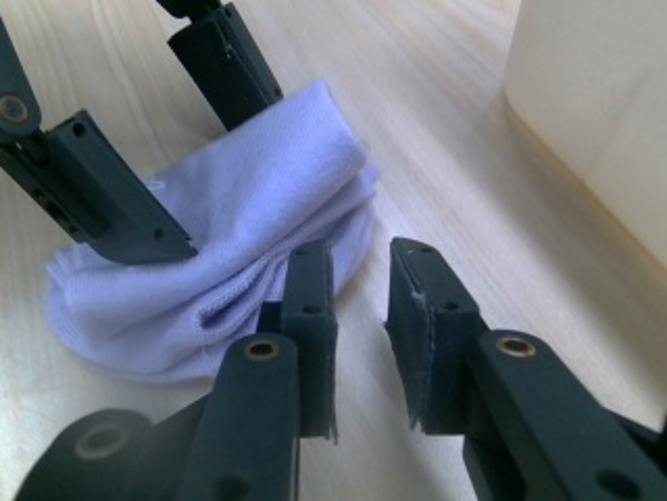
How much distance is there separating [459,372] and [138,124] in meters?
0.16

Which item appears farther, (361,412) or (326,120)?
(361,412)

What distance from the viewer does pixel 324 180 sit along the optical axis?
90 mm

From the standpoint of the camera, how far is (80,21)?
0.696ft

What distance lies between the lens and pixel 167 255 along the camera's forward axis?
0.10m

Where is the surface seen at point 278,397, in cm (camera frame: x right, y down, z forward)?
(-0.6, 1.7, 5.2)

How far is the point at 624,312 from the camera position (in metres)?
0.13

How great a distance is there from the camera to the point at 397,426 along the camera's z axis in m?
0.12

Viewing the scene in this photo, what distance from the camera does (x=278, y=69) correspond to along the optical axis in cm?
18.4

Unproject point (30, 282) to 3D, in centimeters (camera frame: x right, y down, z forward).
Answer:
(-9.9, 1.1, 14.5)

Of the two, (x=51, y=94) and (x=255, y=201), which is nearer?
(x=255, y=201)

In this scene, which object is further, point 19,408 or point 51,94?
point 51,94

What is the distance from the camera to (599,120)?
0.12m

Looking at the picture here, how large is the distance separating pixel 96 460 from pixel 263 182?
0.195ft

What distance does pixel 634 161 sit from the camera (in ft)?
0.39

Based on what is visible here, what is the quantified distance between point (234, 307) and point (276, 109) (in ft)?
0.17

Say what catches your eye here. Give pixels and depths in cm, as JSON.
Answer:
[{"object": "cloth", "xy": [234, 241], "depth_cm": 9.2}]

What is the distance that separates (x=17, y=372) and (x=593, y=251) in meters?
0.17
